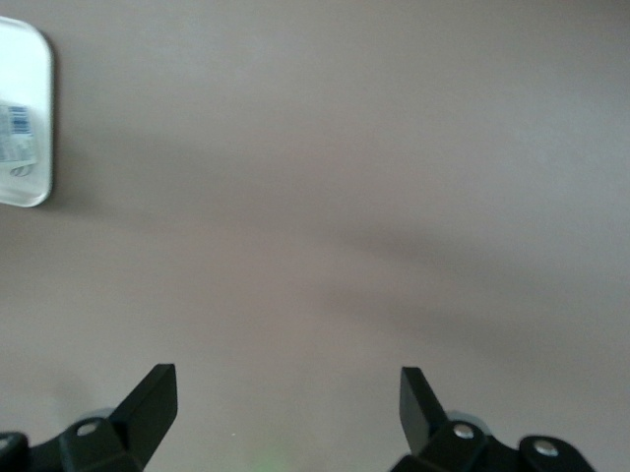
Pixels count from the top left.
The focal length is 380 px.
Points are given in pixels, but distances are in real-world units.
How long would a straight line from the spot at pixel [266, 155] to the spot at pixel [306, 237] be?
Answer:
About 118 millimetres, straight-line.
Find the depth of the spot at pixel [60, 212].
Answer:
It's roughly 507 millimetres from the lens.
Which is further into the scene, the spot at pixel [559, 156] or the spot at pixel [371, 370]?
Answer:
The spot at pixel [371, 370], by depth.
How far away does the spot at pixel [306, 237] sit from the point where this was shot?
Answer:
510 millimetres or so.
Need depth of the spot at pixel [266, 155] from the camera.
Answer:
Somewhere near 481 millimetres.
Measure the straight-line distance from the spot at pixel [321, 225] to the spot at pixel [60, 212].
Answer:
~351 millimetres
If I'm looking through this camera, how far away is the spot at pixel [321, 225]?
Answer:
505 millimetres or so.
